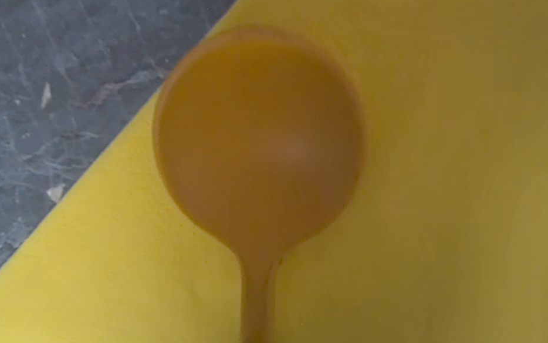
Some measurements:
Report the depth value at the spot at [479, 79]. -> Around 81 millimetres.
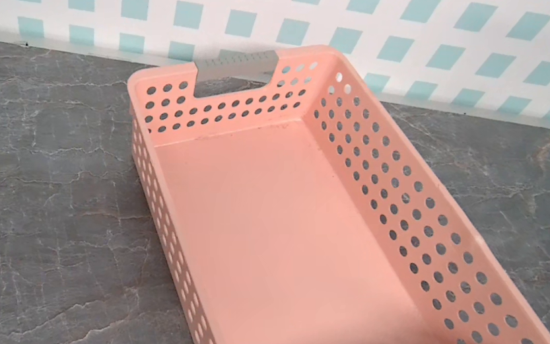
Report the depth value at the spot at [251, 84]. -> Around 452 millimetres.
